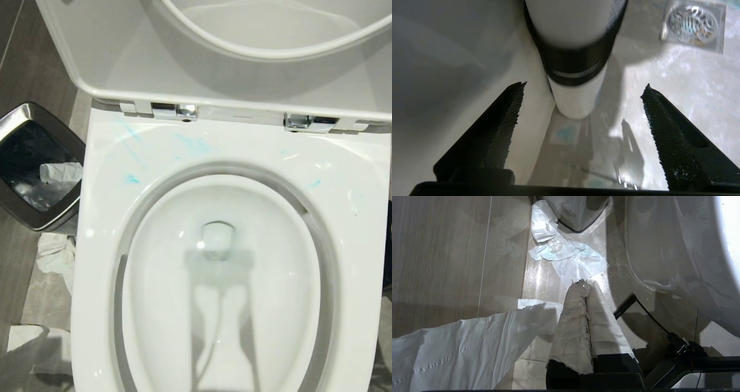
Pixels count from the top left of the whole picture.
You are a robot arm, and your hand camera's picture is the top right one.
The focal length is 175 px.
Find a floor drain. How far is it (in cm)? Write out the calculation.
Position in the image: (692, 24)
Opposite edges: (662, 17), (724, 29)
Apparent size = √((724 - 662)² + (29 - 17)²) = 63 px
Physical size ≈ 9.7 cm
Depth = focal length · physical size / apparent size = 175 · 9.7 / 63 = 26.9 cm
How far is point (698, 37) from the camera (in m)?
0.276
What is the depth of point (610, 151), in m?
0.231
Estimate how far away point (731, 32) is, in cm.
27.5
